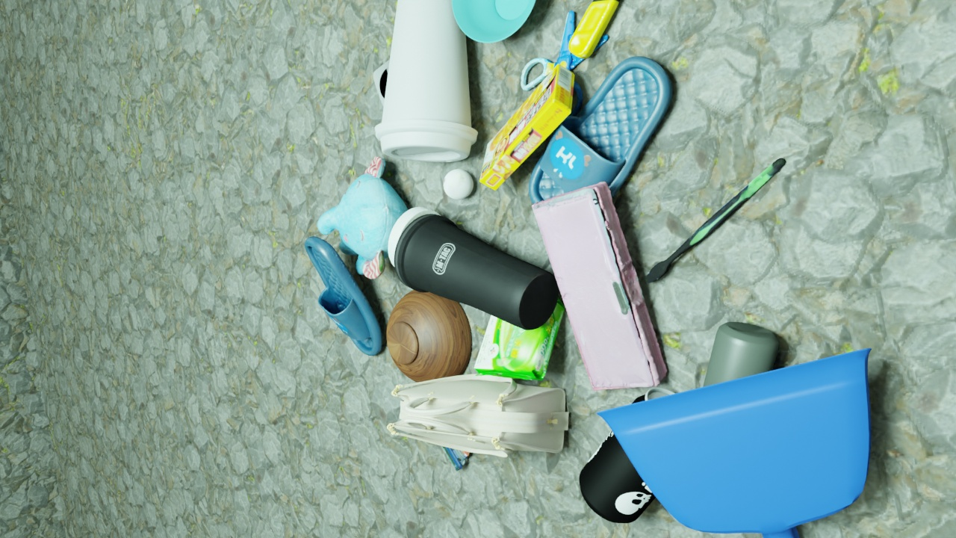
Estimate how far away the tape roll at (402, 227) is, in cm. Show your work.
Edge pixels: (435, 211), (390, 263)
Real size across the line of sight ~ 9.4 cm
Size in pixels = sqrt((435 - 390)**2 + (263 - 211)**2) = 69 px
Focal length ~ 690 px
Depth = focal length * real size / size in pixels = 690 * 9.4 / 69 = 94.0 cm
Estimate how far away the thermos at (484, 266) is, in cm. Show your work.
Edge pixels: (398, 237), (552, 314)
Real size across the line of sight ~ 21.5 cm
Size in pixels = sqrt((552 - 398)**2 + (314 - 237)**2) = 172 px
Depth = focal length * real size / size in pixels = 690 * 21.5 / 172 = 86.2 cm
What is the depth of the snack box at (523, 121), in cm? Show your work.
Edge pixels: (573, 74), (483, 184)
Real size across the line of sight ~ 16.8 cm
Size in pixels = sqrt((573 - 483)**2 + (184 - 74)**2) = 142 px
Depth = focal length * real size / size in pixels = 690 * 16.8 / 142 = 81.6 cm
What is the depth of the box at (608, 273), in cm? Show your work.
Edge pixels: (569, 193), (632, 387)
Real size across the line of sight ~ 22.9 cm
Size in pixels = sqrt((632 - 569)**2 + (387 - 193)**2) = 204 px
Depth = focal length * real size / size in pixels = 690 * 22.9 / 204 = 77.5 cm
